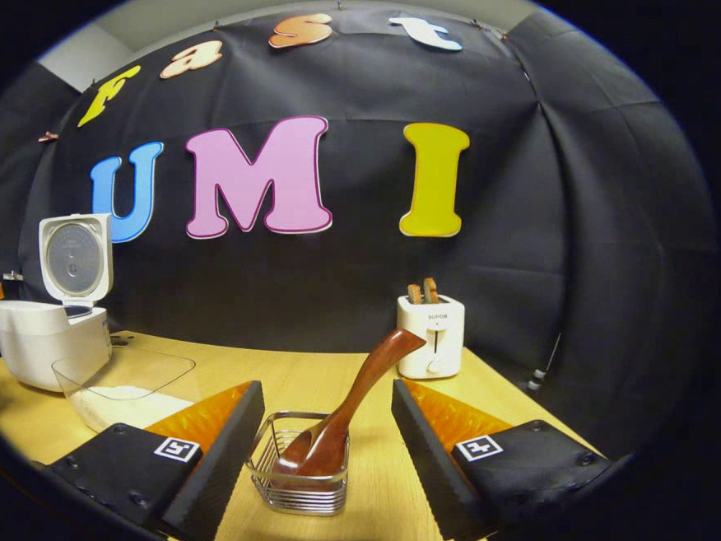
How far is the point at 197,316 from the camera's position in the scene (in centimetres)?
61.8

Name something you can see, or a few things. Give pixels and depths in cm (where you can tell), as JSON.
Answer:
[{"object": "wire holder", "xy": [299, 493]}, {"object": "wooden spoon", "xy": [353, 398], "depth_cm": 19.6}]

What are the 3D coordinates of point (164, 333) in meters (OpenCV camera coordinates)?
(-0.587, 0.220, 0.621)

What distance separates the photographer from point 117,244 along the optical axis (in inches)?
20.39

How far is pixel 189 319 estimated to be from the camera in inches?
24.32

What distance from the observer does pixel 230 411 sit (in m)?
0.097

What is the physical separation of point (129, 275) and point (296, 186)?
1.874ft

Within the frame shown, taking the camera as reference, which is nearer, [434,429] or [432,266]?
[434,429]

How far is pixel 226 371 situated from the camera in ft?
1.646

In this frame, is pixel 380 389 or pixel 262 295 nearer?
pixel 380 389

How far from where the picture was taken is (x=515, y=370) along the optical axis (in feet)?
1.990

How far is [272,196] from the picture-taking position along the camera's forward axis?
1.799ft

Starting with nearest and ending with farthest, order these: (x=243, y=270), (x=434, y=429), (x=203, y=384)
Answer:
(x=434, y=429) < (x=203, y=384) < (x=243, y=270)

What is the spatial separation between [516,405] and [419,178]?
54.6cm

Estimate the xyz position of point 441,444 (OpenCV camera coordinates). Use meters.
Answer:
(0.033, 0.073, 0.076)

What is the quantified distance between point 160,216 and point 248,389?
65.2 centimetres

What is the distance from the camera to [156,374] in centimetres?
41.1

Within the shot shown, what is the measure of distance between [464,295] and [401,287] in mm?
163
